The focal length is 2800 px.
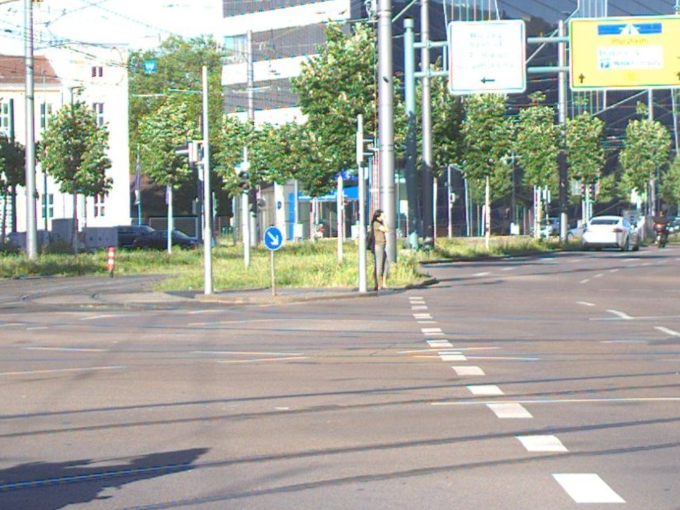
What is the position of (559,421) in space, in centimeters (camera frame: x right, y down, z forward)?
(156, 118, 1985)

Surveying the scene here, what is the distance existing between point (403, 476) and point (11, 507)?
8.35ft

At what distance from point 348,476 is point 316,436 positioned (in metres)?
3.05

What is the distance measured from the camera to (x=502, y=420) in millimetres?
20137

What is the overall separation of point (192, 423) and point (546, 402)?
298 cm

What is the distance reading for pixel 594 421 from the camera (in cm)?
2001

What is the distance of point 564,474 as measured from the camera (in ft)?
52.1

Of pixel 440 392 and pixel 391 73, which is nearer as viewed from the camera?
pixel 440 392

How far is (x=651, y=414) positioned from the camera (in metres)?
20.5

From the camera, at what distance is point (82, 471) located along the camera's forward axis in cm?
1658

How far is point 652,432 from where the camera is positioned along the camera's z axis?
19000mm

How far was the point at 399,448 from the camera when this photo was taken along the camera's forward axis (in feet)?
58.7

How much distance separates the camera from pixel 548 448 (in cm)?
1757

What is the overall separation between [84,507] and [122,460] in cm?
284

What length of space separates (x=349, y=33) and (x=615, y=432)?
53227 mm

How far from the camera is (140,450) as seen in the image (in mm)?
17822

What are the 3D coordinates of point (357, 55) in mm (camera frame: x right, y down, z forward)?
(450, -5011, 70933)

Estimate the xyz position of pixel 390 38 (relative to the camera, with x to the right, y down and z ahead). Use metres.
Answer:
(1.30, -5.50, 71.51)

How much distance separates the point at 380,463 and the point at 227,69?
39267mm
